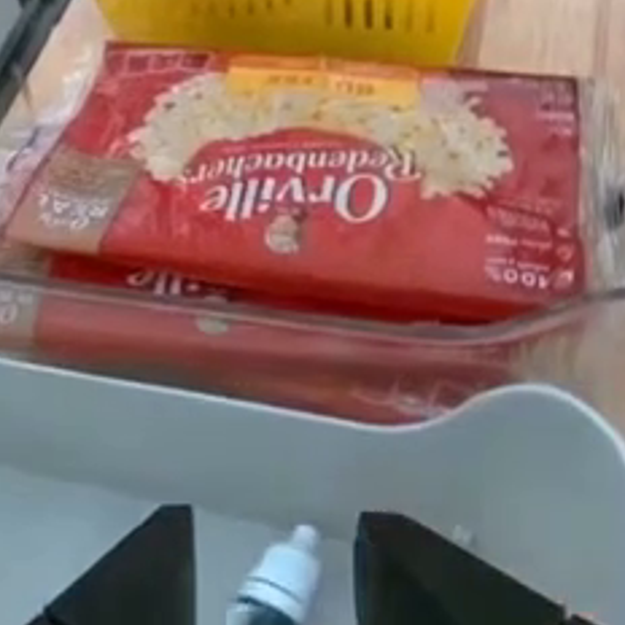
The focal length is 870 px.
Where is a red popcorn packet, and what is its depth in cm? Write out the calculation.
Location: (354, 184)
Edges: (41, 163), (586, 204)
Size in the image = sqrt((586 - 41)^2 + (204 - 163)^2) = 547 px
True size: about 15.9 cm
Distance from the camera = focal length * true size / size in the image = 870 * 15.9 / 547 = 25.3 cm
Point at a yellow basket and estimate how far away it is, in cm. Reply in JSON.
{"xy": [311, 9], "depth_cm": 30.3}
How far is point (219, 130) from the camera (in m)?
0.264
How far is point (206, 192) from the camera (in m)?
0.252
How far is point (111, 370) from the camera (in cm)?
25.1
